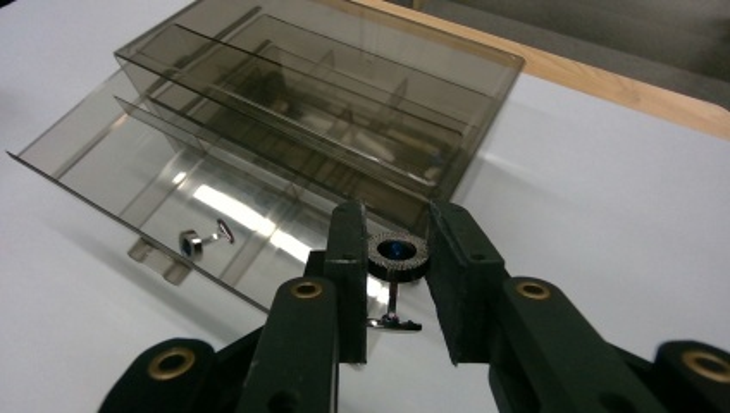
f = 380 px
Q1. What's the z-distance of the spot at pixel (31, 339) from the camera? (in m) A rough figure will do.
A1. Around 0.25 m.

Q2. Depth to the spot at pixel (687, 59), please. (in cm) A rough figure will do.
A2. Around 132 cm.

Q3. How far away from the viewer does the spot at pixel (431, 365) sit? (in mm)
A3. Around 236 mm.

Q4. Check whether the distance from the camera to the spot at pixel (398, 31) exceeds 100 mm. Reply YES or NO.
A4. YES.

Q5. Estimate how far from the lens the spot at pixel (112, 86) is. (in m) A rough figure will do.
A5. Around 0.24 m.

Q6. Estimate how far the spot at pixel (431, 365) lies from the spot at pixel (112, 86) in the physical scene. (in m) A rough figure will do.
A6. Around 0.27 m.

